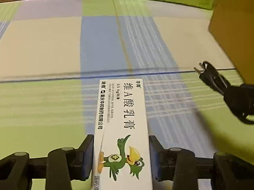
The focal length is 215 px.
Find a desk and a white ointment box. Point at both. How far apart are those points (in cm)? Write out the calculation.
Desk: at (34, 49), depth: about 30.7 cm
White ointment box: at (122, 135), depth: about 14.0 cm
Offset in the image plane: about 16.2 cm
Depth offset = 30.7 - 14.0 = 16.7 cm
Total distance = sqrt(offset in the image plane^2 + depth offset^2) = sqrt(16.2^2 + 16.7^2) = 23.3 cm
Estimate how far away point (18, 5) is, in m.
0.409
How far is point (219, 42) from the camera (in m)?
0.374
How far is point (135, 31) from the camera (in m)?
0.371
